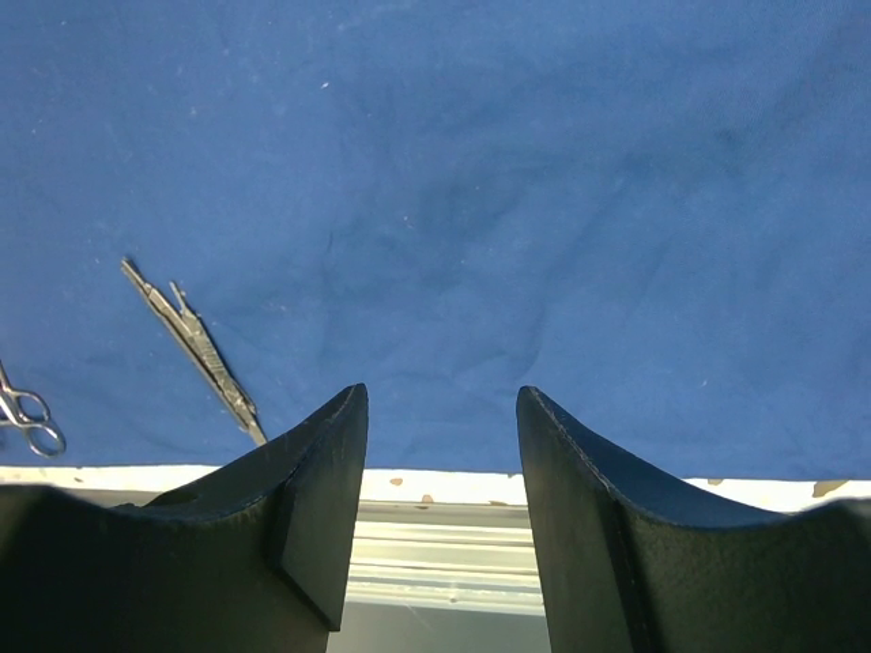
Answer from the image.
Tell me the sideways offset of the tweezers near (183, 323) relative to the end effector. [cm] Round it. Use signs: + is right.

-15

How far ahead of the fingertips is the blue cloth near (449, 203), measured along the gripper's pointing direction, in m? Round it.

0.13

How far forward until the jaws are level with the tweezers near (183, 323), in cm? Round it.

12

